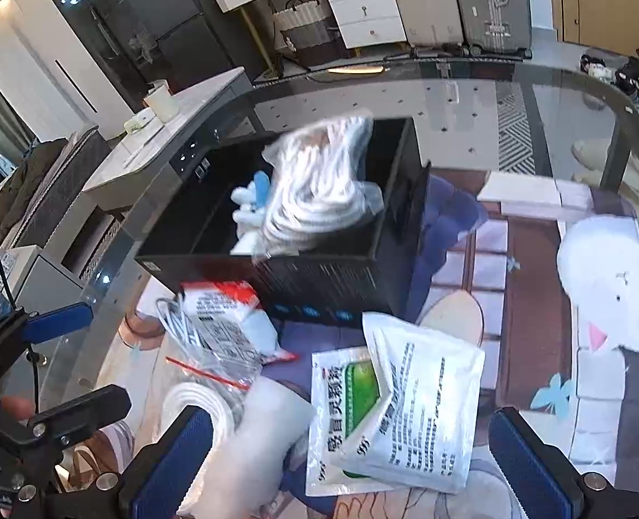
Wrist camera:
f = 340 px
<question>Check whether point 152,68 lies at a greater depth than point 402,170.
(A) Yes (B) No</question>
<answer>A</answer>
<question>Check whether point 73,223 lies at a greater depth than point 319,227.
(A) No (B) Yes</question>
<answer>B</answer>
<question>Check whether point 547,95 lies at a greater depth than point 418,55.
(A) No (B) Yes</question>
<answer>A</answer>
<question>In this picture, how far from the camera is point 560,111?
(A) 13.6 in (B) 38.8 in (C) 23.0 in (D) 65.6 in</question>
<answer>A</answer>
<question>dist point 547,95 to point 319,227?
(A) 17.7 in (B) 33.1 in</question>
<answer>A</answer>
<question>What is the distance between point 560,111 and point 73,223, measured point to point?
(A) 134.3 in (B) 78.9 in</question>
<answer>B</answer>
